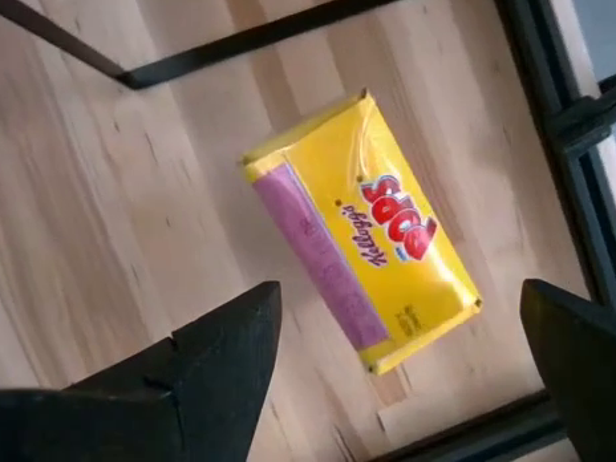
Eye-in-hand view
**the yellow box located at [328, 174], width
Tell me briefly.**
1.5 in, roughly.

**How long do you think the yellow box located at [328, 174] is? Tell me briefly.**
Estimated 2.7 in.

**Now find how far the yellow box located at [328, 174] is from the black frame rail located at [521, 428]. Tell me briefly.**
Around 8.0 in, point to point.

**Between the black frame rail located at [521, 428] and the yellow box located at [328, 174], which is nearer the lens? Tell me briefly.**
It's the yellow box.

